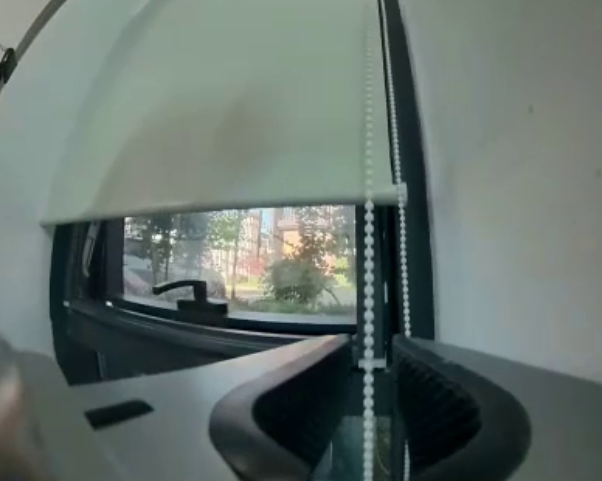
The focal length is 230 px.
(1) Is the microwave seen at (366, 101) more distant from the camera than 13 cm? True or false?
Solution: The camera can't see the microwave from here.
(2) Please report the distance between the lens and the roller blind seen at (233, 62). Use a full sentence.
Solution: From the viewpoint of this photo, the roller blind seen at (233, 62) is 30.0 cm away.
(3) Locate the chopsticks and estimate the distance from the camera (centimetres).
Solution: No chopsticks in view, so I can't say.
